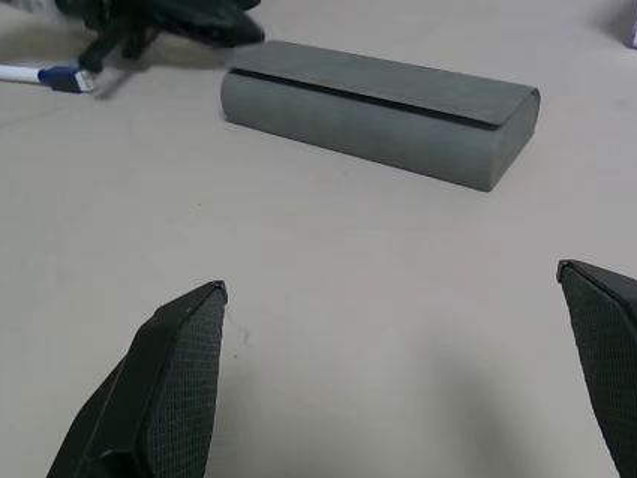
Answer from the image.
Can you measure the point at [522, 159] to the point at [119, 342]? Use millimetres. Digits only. 188
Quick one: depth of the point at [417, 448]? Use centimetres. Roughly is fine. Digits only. 17
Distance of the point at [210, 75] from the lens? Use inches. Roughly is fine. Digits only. 14
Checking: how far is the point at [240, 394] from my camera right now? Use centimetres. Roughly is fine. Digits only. 18
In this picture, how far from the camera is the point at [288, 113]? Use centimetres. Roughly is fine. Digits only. 28
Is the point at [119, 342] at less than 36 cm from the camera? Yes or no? Yes
